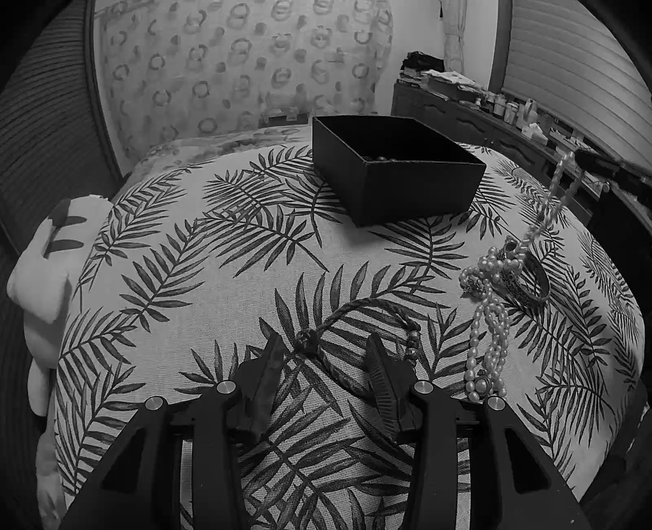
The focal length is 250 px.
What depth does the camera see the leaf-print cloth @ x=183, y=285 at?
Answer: 152mm.
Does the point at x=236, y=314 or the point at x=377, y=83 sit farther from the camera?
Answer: The point at x=377, y=83.
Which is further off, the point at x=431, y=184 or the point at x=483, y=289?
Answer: The point at x=431, y=184.
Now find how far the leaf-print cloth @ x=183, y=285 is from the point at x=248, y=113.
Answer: 2018mm.
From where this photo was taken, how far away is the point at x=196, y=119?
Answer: 1471mm.
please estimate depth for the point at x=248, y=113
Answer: 1610mm.
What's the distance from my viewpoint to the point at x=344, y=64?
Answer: 1466mm.
